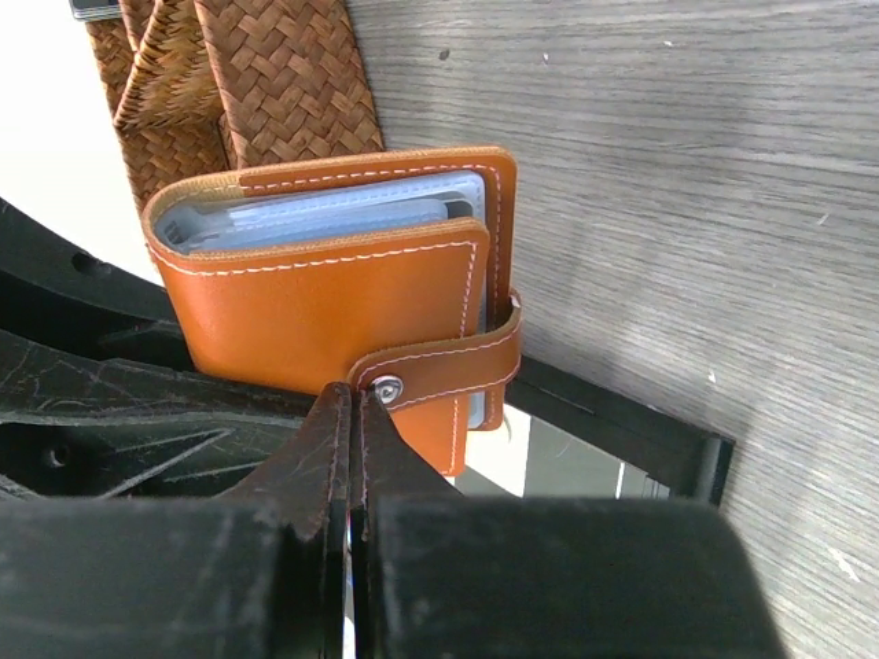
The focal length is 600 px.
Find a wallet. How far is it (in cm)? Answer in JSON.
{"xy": [334, 257], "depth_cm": 12.0}
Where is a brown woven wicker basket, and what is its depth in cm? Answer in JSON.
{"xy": [234, 74], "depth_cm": 25.3}
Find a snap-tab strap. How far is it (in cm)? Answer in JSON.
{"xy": [452, 367], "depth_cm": 13.9}
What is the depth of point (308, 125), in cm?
26.9
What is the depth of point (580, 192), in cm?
21.0
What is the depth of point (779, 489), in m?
0.18
